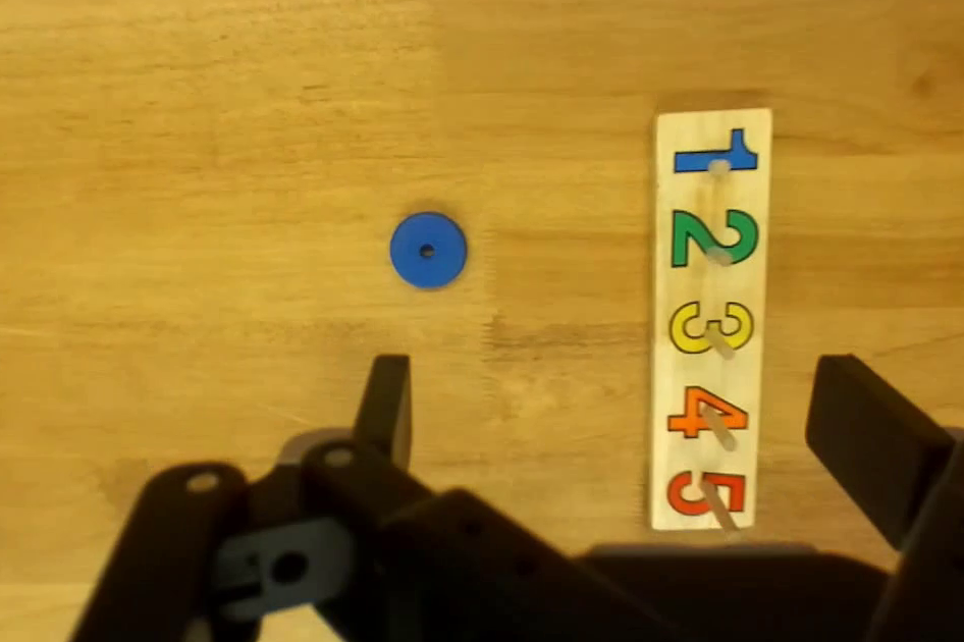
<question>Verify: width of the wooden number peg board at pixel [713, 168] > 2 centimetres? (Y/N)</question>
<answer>Y</answer>
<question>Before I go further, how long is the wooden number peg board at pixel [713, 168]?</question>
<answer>21.4 centimetres</answer>
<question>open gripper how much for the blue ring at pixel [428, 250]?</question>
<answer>3.8 centimetres</answer>
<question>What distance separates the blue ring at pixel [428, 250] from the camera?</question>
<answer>37.9 centimetres</answer>
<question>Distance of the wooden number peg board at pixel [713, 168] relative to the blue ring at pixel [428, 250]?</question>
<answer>14.4 centimetres</answer>
